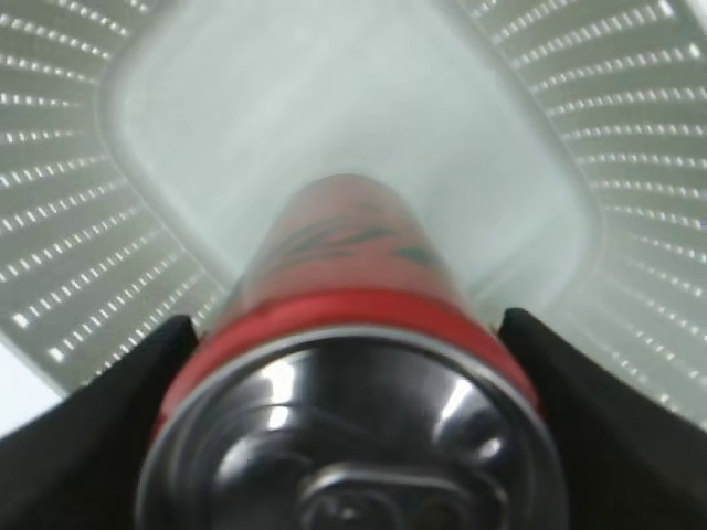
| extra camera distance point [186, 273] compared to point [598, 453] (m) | 0.12 |
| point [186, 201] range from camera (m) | 0.19 |
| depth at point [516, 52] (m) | 0.17 |
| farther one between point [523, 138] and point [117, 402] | point [523, 138] |
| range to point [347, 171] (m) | 0.19 |
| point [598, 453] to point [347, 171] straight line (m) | 0.13 |
